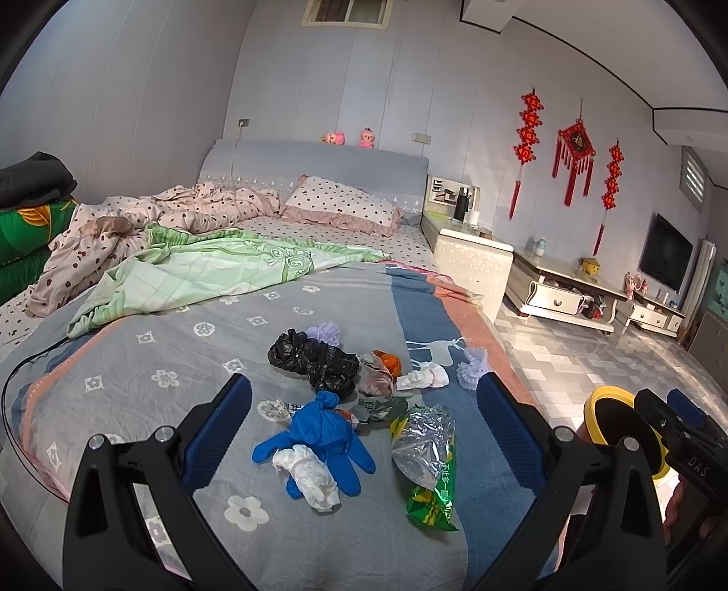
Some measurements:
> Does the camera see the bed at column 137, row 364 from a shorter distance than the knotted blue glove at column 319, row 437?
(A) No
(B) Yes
A
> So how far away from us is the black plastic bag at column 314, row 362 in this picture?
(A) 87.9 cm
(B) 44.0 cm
B
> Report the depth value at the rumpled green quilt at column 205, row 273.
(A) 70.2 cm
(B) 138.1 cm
A
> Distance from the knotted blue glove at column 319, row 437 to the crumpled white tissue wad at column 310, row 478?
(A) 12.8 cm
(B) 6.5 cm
B
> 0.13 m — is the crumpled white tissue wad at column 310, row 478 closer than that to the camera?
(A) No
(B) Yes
A
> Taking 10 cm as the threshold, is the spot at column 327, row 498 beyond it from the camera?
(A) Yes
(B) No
A
